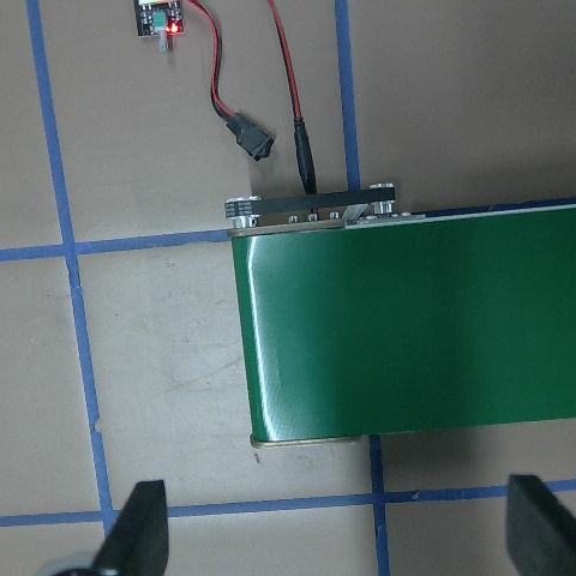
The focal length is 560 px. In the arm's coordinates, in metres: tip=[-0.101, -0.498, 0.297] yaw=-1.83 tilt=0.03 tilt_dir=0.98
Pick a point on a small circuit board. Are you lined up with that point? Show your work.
Small circuit board: at (159, 18)
Going straight down, the gripper lands at: (319, 338)
Gap right in the picture ~ -0.116 m
Gap up in the picture ~ 0.238 m
Picture right, in the arm's axes = (cos(yaw), sin(yaw)) = (cos(-1.83), sin(-1.83)) = (-0.256, -0.967)
Picture up, in the arm's axes = (-sin(yaw), cos(yaw)) = (0.967, -0.256)
Move = gap right * picture right + gap up * picture up = -0.116 * (-0.256, -0.967) + 0.238 * (0.967, -0.256) = (0.260, 0.051) m
Target = tip + move = (-0.101, -0.498) + (0.260, 0.051) = (0.159, -0.447) m
Distance to move = sqrt(0.260**2 + 0.051**2) = 0.265 m
Lined up (within 0.02 m)? 0.265 >= 0.02, so no
